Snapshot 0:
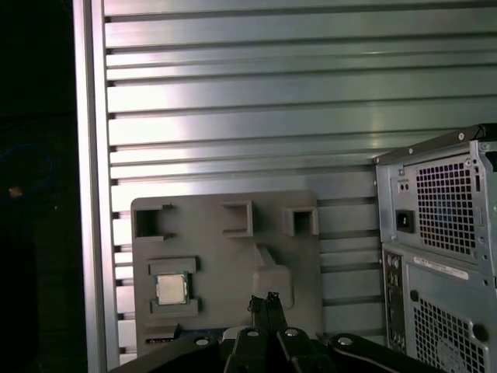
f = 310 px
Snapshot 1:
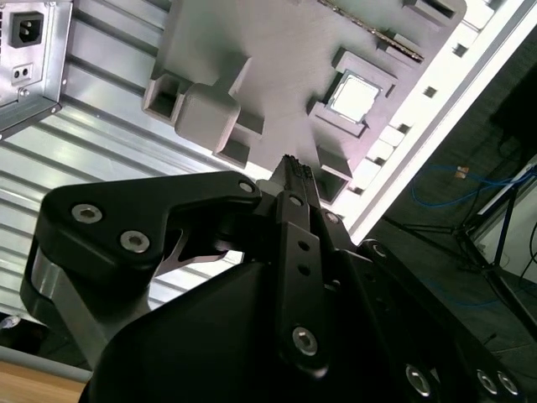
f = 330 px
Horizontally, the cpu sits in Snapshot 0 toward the left.
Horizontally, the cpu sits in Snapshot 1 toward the right.
